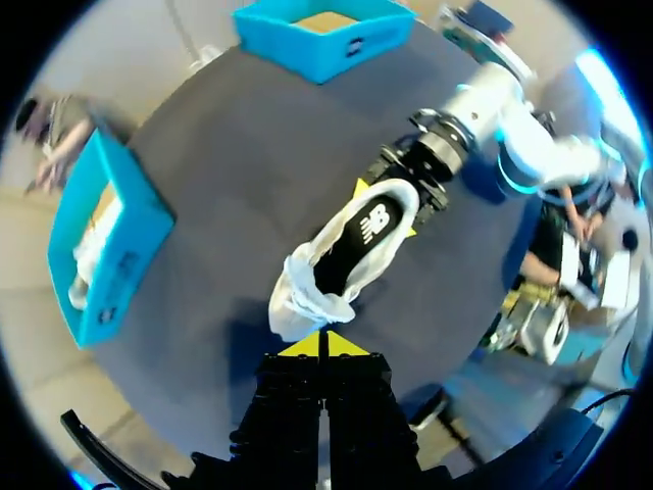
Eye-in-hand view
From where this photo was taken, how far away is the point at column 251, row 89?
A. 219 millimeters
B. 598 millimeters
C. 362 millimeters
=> C. 362 millimeters
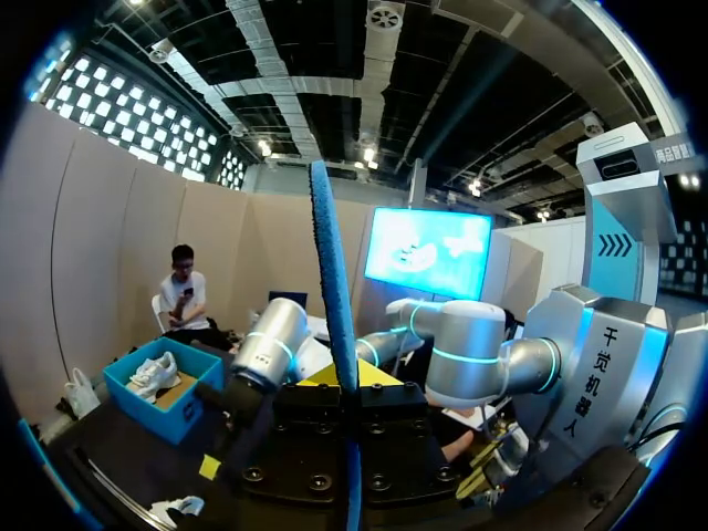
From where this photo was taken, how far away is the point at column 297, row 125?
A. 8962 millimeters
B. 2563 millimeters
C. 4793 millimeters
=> C. 4793 millimeters
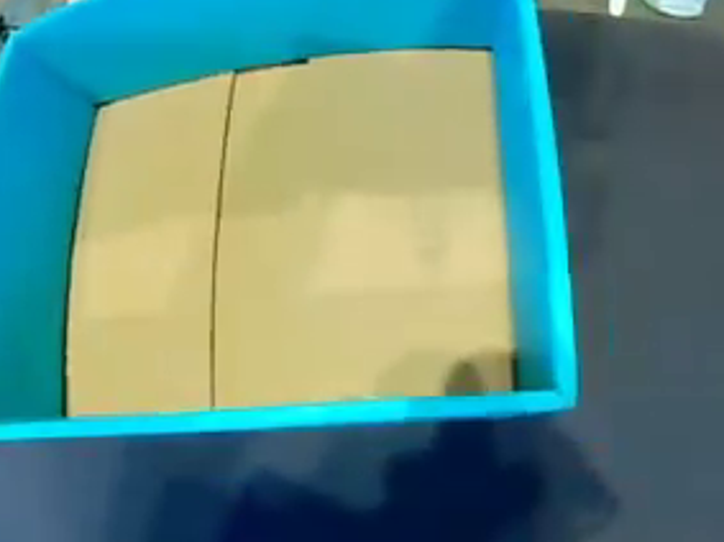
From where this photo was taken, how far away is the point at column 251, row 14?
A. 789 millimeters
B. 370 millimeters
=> B. 370 millimeters
